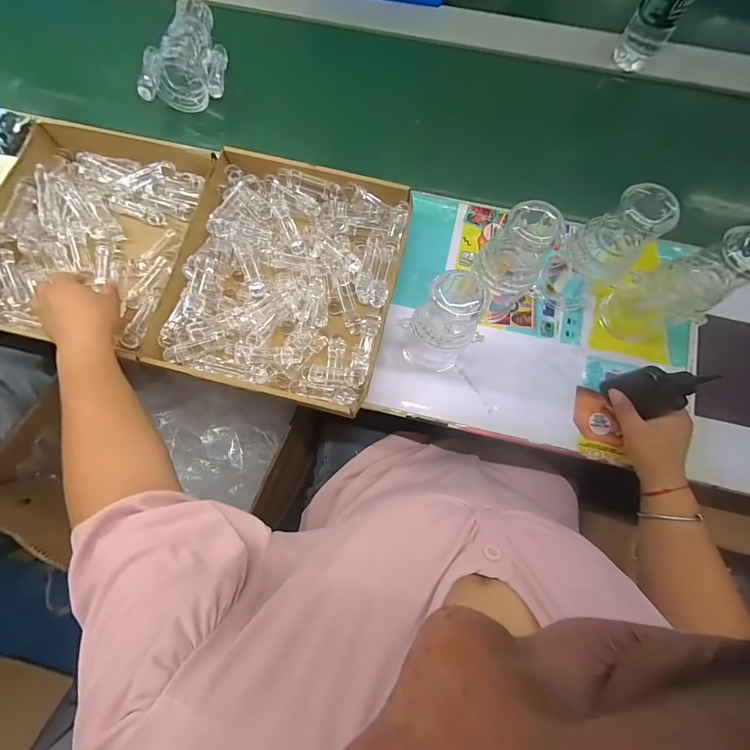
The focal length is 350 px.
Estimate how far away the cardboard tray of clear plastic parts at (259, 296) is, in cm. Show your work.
Edges: (317, 167), (258, 391)
True size: about 30.9 cm
Size in pixels = sqrt((317 - 258)^2 + (391 - 167)^2) = 232 px
Depth = focal length * true size / size in pixels = 350 * 30.9 / 232 = 46.6 cm
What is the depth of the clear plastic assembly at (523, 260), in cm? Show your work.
Edges: (561, 213), (486, 311)
True size: about 14.5 cm
Size in pixels = sqrt((561 - 486)^2 + (311 - 213)^2) = 123 px
Depth = focal length * true size / size in pixels = 350 * 14.5 / 123 = 41.3 cm
